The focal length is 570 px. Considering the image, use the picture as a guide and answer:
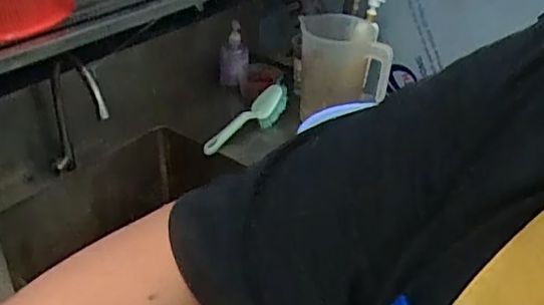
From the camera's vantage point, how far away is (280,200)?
30.5 cm

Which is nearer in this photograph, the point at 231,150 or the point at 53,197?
the point at 53,197

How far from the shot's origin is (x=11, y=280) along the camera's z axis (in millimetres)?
848

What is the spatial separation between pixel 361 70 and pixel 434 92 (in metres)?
1.056

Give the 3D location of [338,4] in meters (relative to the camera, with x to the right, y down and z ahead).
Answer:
(0.202, -0.447, 1.714)

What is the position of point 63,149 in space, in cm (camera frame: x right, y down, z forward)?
(-45.9, -0.6, 125.1)

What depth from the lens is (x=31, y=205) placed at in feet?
3.563

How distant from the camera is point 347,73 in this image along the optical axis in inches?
50.33

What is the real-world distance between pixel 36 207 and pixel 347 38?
739mm

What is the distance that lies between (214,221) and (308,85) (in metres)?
0.934

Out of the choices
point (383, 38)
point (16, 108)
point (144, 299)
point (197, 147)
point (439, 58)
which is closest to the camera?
point (144, 299)

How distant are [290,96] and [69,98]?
484mm

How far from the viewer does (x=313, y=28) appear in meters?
1.213

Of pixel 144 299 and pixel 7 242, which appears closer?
pixel 144 299

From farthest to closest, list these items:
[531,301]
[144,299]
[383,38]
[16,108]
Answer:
[383,38]
[16,108]
[144,299]
[531,301]

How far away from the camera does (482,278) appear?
0.201 metres

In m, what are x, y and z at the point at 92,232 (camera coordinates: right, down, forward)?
(-0.370, 0.165, 1.171)

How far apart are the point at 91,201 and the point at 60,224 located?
75 millimetres

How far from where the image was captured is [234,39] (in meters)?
1.455

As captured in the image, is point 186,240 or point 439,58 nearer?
point 186,240

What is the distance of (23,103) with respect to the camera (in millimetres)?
1075

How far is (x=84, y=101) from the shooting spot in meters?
1.134

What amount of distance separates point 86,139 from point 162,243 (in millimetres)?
998
